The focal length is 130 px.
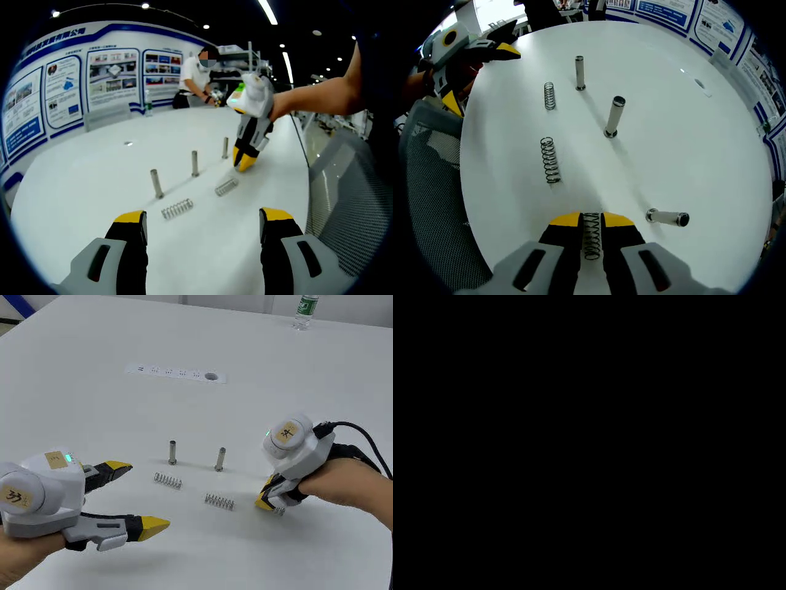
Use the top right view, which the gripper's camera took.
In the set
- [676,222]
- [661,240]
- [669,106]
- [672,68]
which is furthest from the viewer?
[672,68]

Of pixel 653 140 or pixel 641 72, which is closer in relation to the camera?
pixel 653 140

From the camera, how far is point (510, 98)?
182mm

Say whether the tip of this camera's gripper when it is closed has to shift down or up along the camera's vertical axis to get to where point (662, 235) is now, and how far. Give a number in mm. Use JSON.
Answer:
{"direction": "down", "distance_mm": 36}

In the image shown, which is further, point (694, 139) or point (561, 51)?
point (561, 51)

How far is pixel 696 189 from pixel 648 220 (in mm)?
87

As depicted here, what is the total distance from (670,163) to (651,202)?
2.26 inches

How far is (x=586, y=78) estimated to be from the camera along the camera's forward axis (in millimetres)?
199

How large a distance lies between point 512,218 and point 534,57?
0.35 m

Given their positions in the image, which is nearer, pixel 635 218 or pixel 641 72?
pixel 635 218

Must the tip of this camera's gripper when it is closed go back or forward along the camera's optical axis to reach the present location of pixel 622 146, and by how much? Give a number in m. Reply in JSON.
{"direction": "forward", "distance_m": 0.026}

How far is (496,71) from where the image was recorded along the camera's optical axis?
232 mm

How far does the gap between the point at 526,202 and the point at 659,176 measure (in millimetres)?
158

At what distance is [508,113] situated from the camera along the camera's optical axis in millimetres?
168

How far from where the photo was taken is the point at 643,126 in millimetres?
164

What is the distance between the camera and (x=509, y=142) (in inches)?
5.90

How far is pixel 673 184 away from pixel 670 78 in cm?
23.9

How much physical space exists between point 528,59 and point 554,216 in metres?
0.35

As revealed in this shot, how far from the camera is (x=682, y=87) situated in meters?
0.21

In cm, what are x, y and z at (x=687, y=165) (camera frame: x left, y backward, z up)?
(-13.4, -14.4, -1.9)

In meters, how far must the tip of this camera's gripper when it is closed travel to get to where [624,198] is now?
0.03

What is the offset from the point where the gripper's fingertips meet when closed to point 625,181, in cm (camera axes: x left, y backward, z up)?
(-3.2, -1.1, 3.0)

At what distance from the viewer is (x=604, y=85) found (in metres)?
0.19

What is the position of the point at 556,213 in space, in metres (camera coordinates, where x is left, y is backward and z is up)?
(0.037, -0.121, -0.065)

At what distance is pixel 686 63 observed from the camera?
28.8cm

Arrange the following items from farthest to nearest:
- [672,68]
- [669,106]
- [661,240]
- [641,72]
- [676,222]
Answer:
[672,68]
[641,72]
[669,106]
[661,240]
[676,222]

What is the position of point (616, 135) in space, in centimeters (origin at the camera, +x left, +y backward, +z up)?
(-2.9, -15.5, 2.0)
